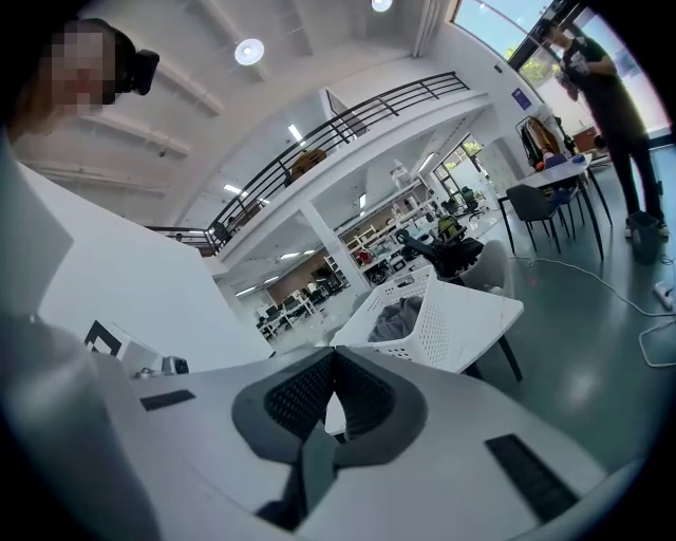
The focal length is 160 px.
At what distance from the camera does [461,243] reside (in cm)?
142.2

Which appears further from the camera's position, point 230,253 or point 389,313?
point 230,253

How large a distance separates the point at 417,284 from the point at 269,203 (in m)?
3.20

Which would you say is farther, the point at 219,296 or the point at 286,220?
the point at 286,220

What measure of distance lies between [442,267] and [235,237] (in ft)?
12.76

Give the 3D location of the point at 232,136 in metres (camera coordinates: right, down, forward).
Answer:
(-2.765, -3.491, 3.070)

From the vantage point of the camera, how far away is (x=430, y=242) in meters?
2.86

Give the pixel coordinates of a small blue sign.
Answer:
(524, 99)

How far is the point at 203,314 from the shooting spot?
1043 millimetres

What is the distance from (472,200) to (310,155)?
5.74m

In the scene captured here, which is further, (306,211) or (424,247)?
(306,211)

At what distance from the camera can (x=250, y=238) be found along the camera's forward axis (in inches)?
126.63

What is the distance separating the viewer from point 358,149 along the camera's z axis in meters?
2.57

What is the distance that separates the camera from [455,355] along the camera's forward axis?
0.36 meters

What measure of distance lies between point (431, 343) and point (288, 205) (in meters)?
3.23

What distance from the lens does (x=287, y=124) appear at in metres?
3.91

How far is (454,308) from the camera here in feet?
1.76

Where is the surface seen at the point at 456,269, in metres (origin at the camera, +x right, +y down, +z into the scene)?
(1.428, 0.024, 1.641)
